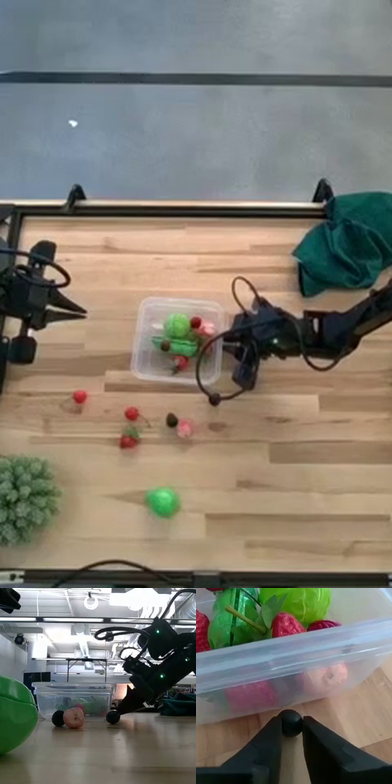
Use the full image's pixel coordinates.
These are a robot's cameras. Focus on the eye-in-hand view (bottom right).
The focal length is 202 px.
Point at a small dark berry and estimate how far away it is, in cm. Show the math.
Pixel: (290, 722)
Edge pixels: (288, 709), (295, 736)
Apparent span = √((295 − 288)² + (736 − 709)²) = 28 px
Physical span ≈ 1.5 cm
Distance from the camera = focal length × physical span / apparent span = 202 × 1.5 / 28 = 10.8 cm
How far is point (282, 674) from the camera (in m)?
0.075
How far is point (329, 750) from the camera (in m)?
0.067
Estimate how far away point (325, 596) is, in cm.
12.8
